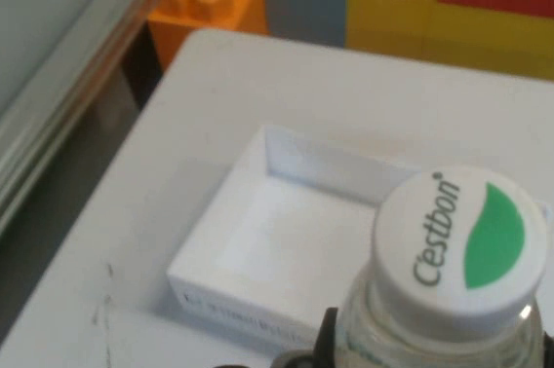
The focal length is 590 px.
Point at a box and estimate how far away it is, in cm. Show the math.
Location: (274, 253)
Opposite edges: (232, 326), (336, 146)
Size in pixels = √((336 − 232)² + (326 − 146)²) = 208 px
Real size ≈ 21.4 cm
Depth = focal length × real size / size in pixels = 590 × 21.4 / 208 = 60.7 cm
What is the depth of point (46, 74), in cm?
87.1
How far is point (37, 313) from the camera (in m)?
0.597
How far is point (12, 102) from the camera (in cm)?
83.9
